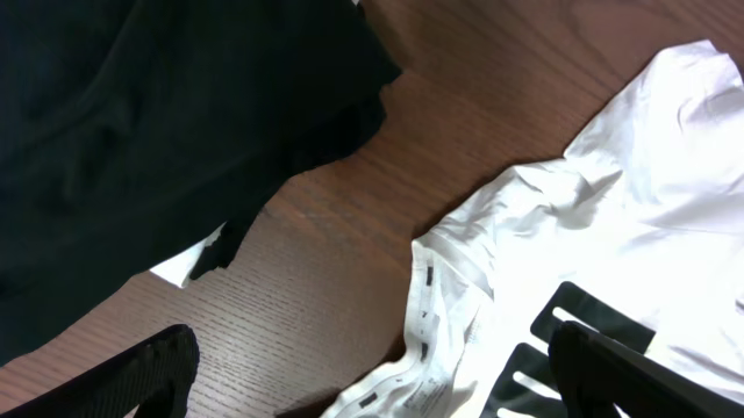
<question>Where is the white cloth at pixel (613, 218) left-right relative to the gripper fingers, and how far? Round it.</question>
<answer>Right 7 inches.</answer>
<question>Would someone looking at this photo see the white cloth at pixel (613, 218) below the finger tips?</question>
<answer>No.</answer>
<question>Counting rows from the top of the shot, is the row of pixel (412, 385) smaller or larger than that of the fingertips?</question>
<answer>Larger.</answer>
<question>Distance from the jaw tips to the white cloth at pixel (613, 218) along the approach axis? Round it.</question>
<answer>Around 8 inches.</answer>
